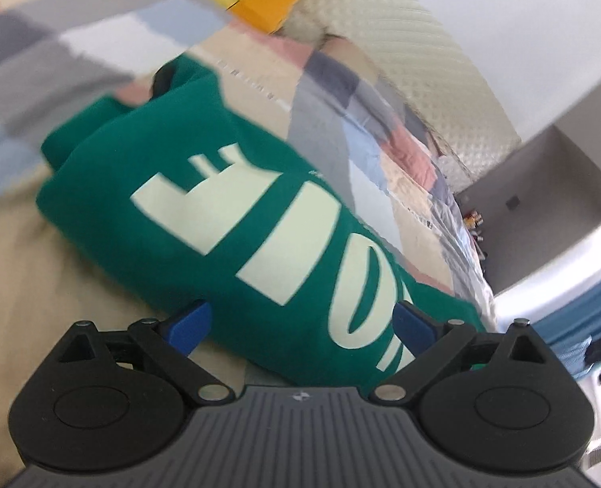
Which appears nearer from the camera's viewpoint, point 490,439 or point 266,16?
point 490,439

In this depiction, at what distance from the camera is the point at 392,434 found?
0.159 ft

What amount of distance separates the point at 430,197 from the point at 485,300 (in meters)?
0.396

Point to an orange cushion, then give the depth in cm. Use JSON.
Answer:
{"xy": [263, 3], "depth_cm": 72.2}

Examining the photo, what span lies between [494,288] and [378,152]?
3.684 ft

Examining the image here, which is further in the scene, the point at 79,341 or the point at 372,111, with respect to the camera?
the point at 372,111

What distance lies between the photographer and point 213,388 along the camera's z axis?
63mm

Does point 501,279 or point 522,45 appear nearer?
point 522,45

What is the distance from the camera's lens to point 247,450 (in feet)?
0.149

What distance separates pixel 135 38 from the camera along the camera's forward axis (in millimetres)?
347

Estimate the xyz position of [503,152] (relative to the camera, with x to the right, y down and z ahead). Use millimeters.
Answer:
(1025, -455, 1223)

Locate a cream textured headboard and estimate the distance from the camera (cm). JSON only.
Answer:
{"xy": [415, 50], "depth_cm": 95.1}

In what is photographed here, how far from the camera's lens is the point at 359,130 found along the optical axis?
0.818 meters

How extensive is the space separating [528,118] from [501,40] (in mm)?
445

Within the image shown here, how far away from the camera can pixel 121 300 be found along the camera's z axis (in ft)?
0.609

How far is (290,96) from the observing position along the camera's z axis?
608mm

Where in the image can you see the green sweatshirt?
(231,207)

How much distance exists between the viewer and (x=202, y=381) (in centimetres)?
6.6

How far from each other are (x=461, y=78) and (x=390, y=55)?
0.336 meters

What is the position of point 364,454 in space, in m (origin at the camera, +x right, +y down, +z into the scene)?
(0.011, 0.038, 0.044)
